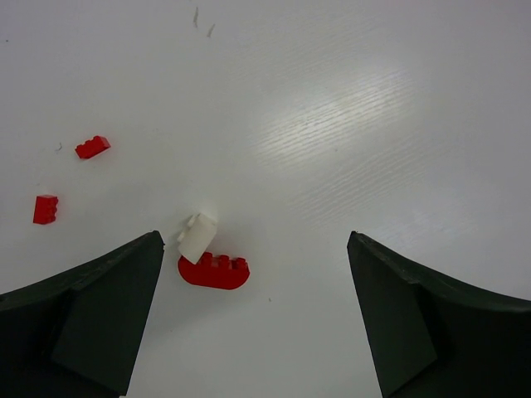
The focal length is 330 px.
Input: To get closer to the small whitish plastic brick at (x=194, y=240), which way should the gripper slide sideways in the camera's view, right or left?
Output: left
Input: If the picture stays fixed, which way must the frame move to put the lego at (x=45, y=202) in the centre, left or right?
Output: left
Input: Pushing the lego at (x=45, y=202) in a straight line until it touches the small whitish plastic brick at (x=194, y=240): which way does the lego at (x=45, y=202) travel in the camera's view, left or right?
Output: right
